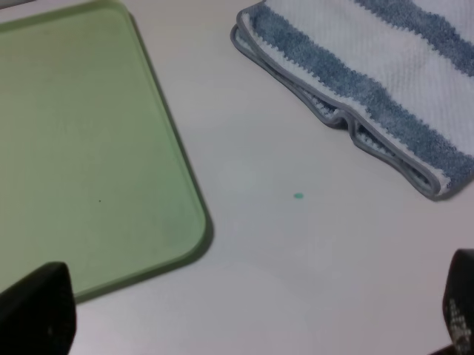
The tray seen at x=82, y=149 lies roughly 369 mm from the fingertips.
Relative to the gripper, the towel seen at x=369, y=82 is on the right.
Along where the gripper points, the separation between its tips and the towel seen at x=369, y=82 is 349 mm.
